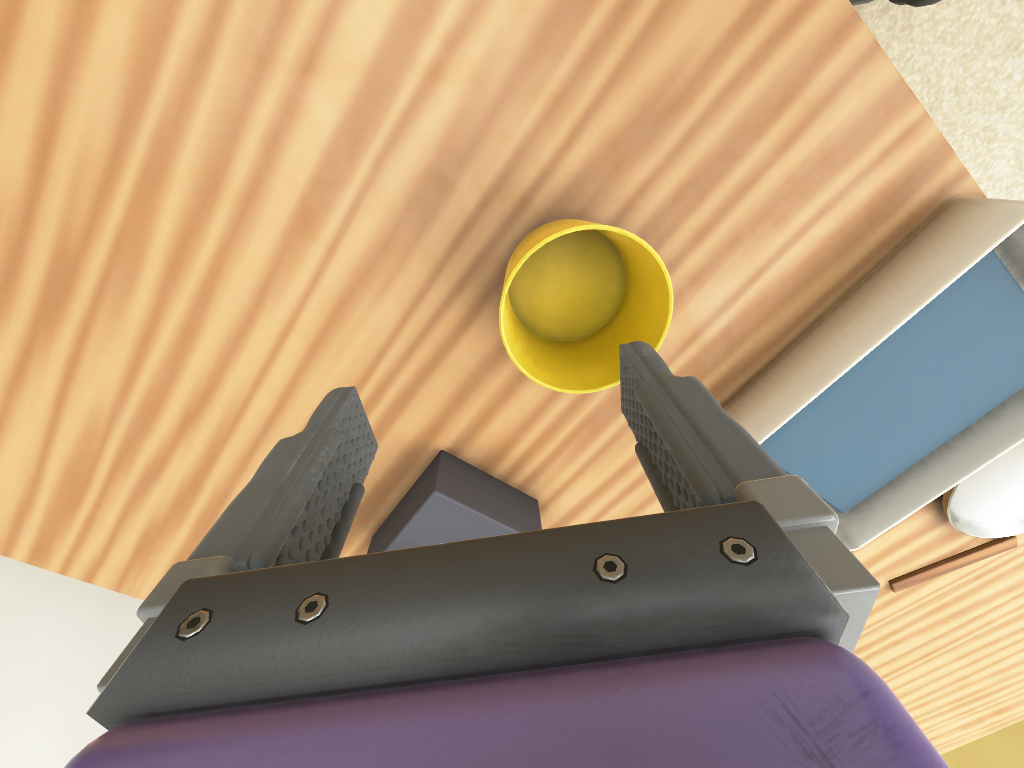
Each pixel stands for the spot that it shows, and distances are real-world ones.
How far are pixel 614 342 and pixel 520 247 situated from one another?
0.270 feet

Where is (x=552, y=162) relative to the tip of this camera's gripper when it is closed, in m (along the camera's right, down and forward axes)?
(0.031, -0.134, 0.087)

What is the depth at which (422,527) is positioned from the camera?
304 millimetres

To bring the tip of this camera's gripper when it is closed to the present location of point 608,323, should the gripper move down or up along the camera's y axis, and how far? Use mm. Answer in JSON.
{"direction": "up", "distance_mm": 46}

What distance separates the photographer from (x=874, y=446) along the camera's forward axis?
313mm

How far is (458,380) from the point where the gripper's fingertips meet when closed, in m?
0.155

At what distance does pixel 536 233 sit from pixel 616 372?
0.091 meters

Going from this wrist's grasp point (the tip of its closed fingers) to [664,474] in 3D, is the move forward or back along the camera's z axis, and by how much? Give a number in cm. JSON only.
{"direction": "back", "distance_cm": 4.0}

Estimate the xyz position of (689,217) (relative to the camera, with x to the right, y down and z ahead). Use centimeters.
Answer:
(11.1, -10.4, 25.8)

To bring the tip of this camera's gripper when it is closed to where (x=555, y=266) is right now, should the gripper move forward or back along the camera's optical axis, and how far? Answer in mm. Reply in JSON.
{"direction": "forward", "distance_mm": 107}

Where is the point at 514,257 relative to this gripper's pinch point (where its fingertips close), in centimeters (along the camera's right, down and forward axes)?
(0.9, -7.6, 7.8)

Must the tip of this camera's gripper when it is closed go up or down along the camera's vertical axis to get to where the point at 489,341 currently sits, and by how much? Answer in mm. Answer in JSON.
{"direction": "up", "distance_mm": 35}

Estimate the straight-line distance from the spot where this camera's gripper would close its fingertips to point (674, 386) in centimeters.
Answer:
6.6

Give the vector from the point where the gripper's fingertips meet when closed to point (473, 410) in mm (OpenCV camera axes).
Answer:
(-22, 15, 164)

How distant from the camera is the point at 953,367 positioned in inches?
11.17

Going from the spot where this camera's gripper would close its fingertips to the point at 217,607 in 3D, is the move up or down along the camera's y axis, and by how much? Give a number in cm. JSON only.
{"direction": "down", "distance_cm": 2.9}

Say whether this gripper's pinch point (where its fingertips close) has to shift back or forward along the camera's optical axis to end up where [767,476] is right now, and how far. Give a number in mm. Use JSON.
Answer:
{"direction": "back", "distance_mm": 73}

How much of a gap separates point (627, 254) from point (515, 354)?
0.091 m

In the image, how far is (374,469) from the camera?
13.38 inches

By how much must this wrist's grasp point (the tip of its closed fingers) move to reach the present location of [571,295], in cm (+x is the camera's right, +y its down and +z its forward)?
(4.6, -6.3, 11.6)
